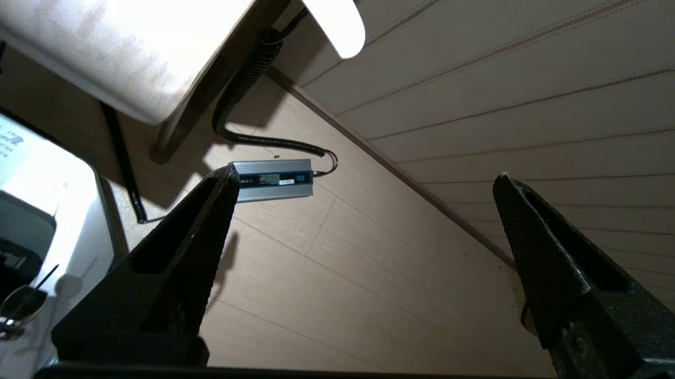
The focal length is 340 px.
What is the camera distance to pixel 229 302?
0.897 metres

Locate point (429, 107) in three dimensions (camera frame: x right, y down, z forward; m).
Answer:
(0.198, -0.175, 0.741)

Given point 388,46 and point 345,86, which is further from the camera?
point 345,86

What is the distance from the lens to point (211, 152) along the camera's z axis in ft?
2.926

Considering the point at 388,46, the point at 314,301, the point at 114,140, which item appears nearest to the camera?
the point at 388,46

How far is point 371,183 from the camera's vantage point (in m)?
1.100

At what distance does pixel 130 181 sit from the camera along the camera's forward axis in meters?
0.808

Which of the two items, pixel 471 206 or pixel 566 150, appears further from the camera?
pixel 471 206

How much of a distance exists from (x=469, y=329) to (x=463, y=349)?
7.9 centimetres

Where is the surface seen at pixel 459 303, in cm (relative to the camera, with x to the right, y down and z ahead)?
(45.4, 44.1, 127.1)

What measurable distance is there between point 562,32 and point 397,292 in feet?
2.939

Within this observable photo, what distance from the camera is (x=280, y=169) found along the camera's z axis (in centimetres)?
94.2

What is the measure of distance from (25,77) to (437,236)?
1211mm

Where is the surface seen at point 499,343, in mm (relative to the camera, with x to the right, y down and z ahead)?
(658, 642, 1369)

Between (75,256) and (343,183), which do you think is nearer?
(75,256)

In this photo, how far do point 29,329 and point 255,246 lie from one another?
1.723ft

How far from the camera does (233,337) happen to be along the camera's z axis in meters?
0.899

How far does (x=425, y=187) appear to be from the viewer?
110.9 centimetres

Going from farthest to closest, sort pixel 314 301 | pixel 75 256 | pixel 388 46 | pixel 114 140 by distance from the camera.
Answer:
pixel 314 301 > pixel 114 140 > pixel 388 46 > pixel 75 256

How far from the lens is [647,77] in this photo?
45.5 centimetres

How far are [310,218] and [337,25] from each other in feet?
2.800

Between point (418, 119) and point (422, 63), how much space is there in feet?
0.598

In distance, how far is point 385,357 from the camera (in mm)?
1117
